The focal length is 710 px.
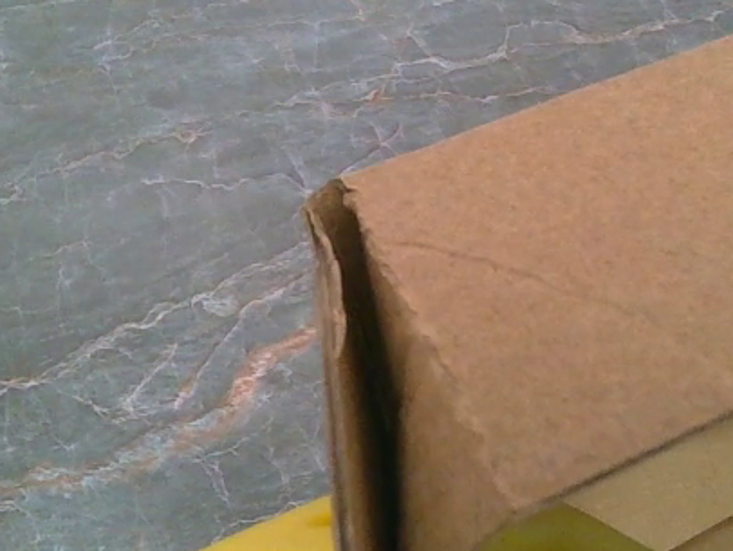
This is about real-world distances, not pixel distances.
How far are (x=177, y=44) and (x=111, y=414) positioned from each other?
15.1 centimetres

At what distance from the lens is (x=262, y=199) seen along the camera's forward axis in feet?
0.777

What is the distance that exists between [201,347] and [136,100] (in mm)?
107

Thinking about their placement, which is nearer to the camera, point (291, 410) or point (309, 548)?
point (309, 548)

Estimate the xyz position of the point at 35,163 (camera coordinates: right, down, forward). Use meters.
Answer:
(-0.113, -0.039, 0.246)

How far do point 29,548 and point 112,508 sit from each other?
0.81 inches

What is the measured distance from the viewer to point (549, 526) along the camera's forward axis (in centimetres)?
7.4

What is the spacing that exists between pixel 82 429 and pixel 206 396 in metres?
0.034

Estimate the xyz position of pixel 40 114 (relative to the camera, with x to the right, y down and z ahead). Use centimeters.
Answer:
(-11.8, -5.8, 25.9)

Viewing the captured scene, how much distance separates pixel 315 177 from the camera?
241 millimetres

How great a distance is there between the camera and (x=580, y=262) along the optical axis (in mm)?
61

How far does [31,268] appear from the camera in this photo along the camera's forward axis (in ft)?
0.734

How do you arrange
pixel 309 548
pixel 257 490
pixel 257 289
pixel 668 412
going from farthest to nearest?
pixel 257 289
pixel 257 490
pixel 309 548
pixel 668 412

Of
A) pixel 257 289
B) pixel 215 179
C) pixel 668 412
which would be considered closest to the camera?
pixel 668 412

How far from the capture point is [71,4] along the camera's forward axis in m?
0.292

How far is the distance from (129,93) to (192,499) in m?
0.154

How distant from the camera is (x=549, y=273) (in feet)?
0.199

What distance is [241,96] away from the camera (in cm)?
26.2

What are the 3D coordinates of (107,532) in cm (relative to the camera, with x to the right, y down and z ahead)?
(-6.4, 6.3, 18.2)

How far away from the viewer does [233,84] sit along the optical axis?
266 mm

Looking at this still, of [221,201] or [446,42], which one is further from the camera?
[446,42]

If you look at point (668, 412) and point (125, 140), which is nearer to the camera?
point (668, 412)

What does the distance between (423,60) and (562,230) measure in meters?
0.222
